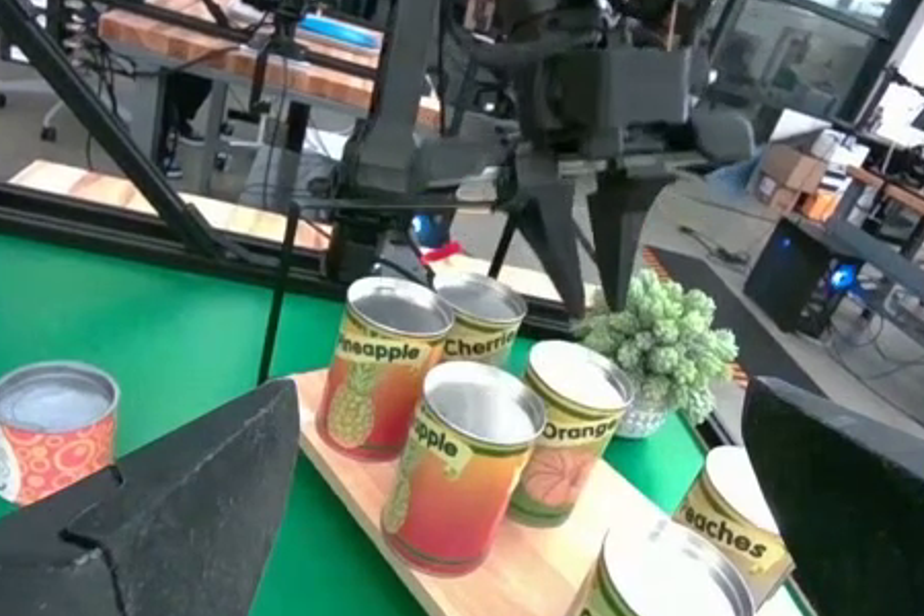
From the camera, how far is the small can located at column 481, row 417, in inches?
13.4
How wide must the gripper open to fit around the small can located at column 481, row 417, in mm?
57
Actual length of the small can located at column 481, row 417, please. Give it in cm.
11.7
